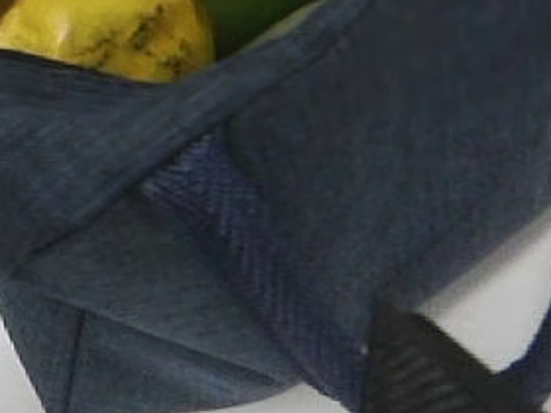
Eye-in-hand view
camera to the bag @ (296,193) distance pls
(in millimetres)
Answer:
195 mm.
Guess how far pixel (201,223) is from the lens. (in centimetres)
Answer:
17.5 cm.
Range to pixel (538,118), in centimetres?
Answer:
25.8 cm.
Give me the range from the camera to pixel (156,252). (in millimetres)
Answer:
177 mm.
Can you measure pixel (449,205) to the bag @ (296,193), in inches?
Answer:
2.7 in.
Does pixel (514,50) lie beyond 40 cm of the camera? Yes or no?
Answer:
No.
